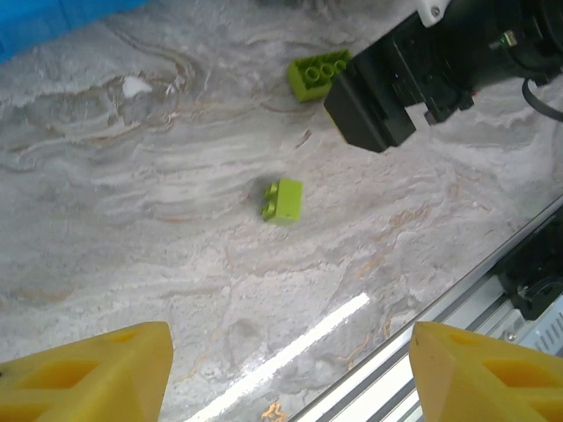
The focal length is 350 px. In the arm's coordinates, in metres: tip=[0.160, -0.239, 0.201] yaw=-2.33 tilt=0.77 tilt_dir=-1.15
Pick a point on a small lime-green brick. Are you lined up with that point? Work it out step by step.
Small lime-green brick: pixel (281, 199)
Spot straight below the gripper: (206, 315)
Gap right in the picture ≈ 0.048 m
Gap up in the picture ≈ 0.086 m
Picture right, in the arm's axes = (cos(yaw), sin(yaw)) = (cos(-2.33), sin(-2.33)) = (-0.688, -0.725)
Picture up, in the arm's axes = (-sin(yaw), cos(yaw)) = (0.725, -0.688)
Move = gap right × picture right + gap up × picture up = 0.048 × (-0.688, -0.725) + 0.086 × (0.725, -0.688) = (0.029, -0.094) m
Goal = tip + move = (0.160, -0.239) + (0.029, -0.094) = (0.189, -0.333) m
Length of the move = √(0.029² + (-0.094)²) = 0.098 m
Lined up (within 0.02 m)? 0.098 ≥ 0.02, so no
